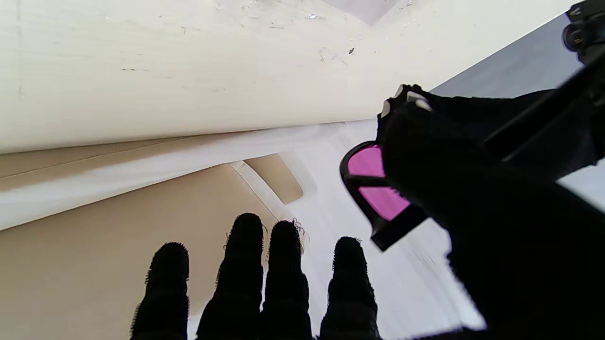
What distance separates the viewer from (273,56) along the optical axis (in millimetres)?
344

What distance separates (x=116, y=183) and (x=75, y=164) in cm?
5.6

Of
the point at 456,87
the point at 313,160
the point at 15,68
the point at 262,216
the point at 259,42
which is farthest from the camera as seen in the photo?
the point at 456,87

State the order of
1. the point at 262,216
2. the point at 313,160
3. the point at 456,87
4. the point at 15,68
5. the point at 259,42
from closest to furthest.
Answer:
the point at 15,68 < the point at 259,42 < the point at 262,216 < the point at 313,160 < the point at 456,87

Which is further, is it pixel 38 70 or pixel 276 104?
pixel 276 104

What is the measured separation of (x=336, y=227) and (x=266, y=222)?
162 millimetres

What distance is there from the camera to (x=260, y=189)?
0.49 m

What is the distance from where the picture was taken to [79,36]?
0.21 m

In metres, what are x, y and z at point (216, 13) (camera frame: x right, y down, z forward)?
(-0.072, -0.148, 0.245)

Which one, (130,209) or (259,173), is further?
(259,173)

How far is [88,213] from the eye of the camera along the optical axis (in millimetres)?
335

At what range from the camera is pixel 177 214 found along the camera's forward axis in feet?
1.30

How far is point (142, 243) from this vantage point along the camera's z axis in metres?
0.35

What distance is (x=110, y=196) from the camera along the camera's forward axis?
35.9 centimetres

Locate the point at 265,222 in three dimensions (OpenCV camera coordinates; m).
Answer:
(-0.046, 0.093, 0.456)

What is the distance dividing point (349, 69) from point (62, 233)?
1.603ft

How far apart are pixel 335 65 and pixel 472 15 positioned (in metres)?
0.25

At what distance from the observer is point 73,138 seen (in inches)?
13.21

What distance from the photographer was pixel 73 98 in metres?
0.27

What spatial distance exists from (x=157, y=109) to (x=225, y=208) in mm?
185

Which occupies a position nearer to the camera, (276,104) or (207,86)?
(207,86)

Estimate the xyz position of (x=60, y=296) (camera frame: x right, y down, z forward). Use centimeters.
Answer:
(-25.8, 14.2, 28.3)

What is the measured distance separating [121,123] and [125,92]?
0.07 m
